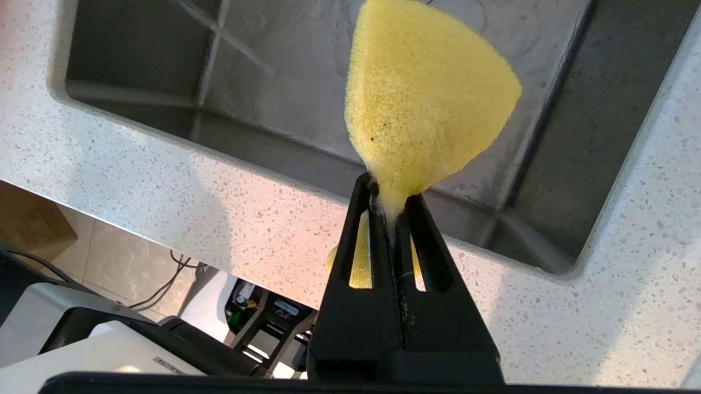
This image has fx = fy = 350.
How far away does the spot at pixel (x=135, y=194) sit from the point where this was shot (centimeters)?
33

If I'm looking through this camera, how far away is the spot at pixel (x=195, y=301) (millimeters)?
1149

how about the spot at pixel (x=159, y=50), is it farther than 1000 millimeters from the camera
No.

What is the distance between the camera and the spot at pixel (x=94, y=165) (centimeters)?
33

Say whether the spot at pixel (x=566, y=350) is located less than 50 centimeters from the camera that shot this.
Yes.

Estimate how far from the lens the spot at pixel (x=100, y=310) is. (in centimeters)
37

